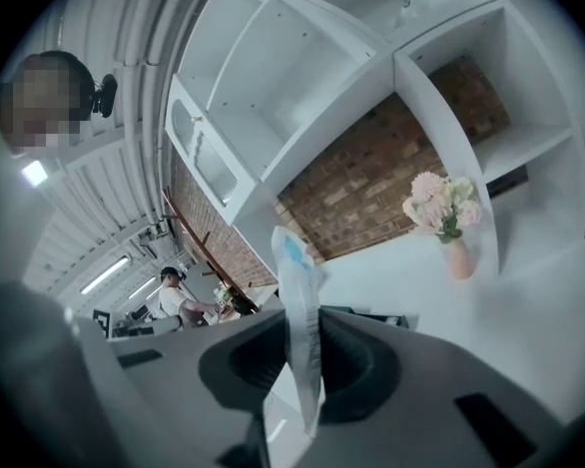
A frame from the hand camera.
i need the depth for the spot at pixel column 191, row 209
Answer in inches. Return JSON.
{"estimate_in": 65.7}

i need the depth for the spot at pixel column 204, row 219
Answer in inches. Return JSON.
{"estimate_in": 61.7}

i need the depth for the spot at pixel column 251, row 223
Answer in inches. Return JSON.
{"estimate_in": 26.5}

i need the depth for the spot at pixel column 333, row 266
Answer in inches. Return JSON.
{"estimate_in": 29.3}

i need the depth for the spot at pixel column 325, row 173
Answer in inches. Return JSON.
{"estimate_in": 23.7}

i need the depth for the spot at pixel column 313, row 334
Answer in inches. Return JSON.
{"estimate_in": 3.5}

